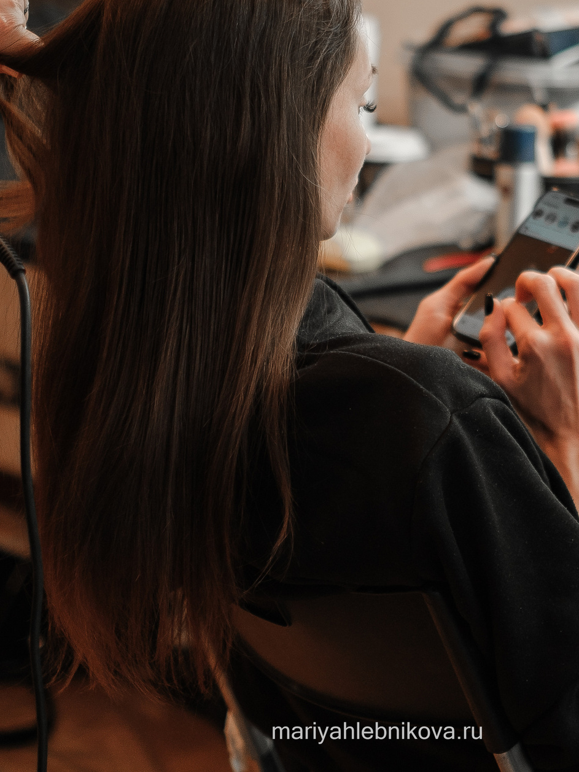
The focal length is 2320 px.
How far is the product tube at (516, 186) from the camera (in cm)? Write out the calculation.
Edge pixels: (504, 126), (503, 247)
Real span ~ 12.4 cm
Apparent span = sqrt((504 - 503)**2 + (247 - 126)**2) = 121 px
Depth = focal length * real span / apparent span = 2320 * 12.4 / 121 = 237.8 cm
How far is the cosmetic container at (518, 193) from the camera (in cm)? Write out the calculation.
Edge pixels: (503, 127), (503, 248)
Real span ~ 12.5 cm
Apparent span = 248 - 127 = 121 px
Depth = focal length * real span / apparent span = 2320 * 12.5 / 121 = 239.7 cm
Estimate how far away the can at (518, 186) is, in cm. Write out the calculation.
Edge pixels: (507, 125), (507, 243)
Real span ~ 12.1 cm
Apparent span = 243 - 125 = 118 px
Depth = focal length * real span / apparent span = 2320 * 12.1 / 118 = 237.9 cm
